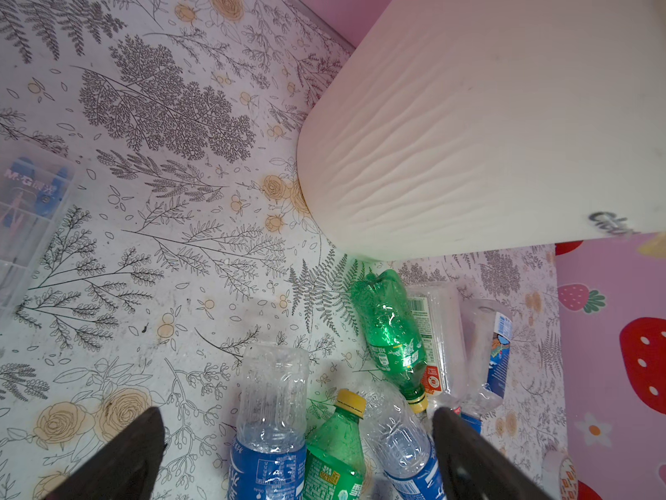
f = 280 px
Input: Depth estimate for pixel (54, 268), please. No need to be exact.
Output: It's 19 centimetres away.
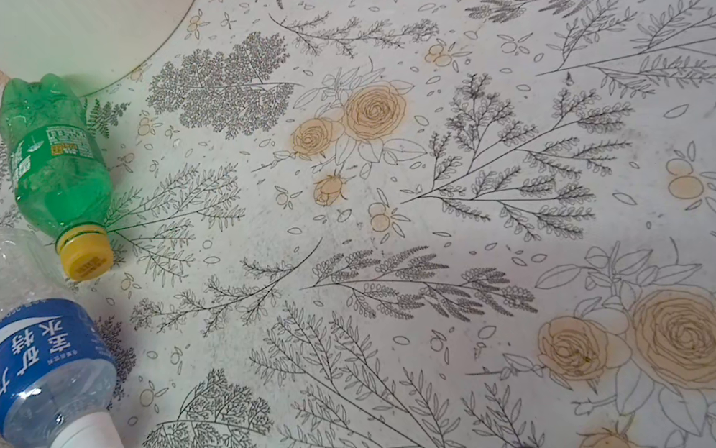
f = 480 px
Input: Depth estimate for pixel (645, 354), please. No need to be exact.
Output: It's 23 centimetres away.
